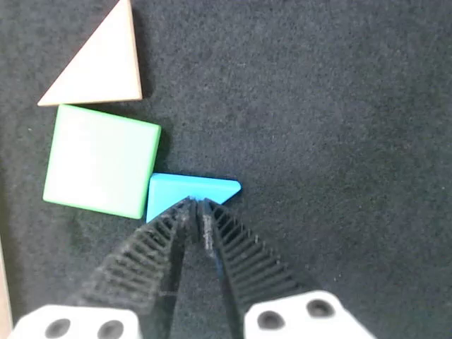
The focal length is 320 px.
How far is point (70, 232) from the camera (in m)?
0.130
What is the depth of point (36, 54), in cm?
12.1
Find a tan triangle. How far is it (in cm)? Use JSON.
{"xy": [99, 66], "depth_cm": 11.7}
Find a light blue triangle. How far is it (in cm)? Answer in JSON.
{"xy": [212, 188], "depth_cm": 12.6}
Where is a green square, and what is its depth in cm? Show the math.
Location: (102, 159)
Opposite edges: (50, 151), (152, 172)
Apparent span = √((152 − 50)² + (172 − 151)²) = 104 px
Actual span ≈ 3.7 cm
Depth = focal length × actual span / apparent span = 320 × 3.7 / 104 = 11.4 cm
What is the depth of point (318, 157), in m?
0.133
